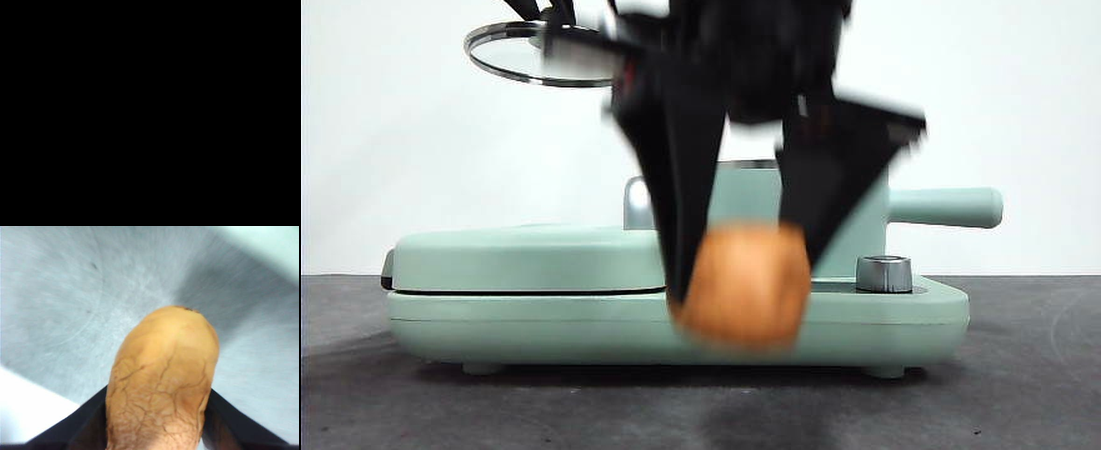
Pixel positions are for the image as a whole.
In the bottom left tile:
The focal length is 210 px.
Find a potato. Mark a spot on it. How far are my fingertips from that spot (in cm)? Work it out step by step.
Where the fingertips would meet: pixel (155, 387), depth ~ 12.3 cm
Potato: pixel (163, 380), depth ~ 8.5 cm
Forward = object depth - fingertip depth = 8.5 - 12.3 = -3.8 cm
Right of the fingertips ~ 0.3 cm
Down from the fingertips ~ -1.2 cm
Straight-line distance = sqrt(forward**2 + right**2 + down**2) = sqrt((-3.8)**2 + 0.3**2 + (-1.2)**2) = 4.0 cm
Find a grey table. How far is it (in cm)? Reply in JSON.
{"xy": [70, 296], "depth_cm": 18.8}
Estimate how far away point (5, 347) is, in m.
0.21
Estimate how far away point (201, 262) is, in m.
0.17
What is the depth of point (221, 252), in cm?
16.0
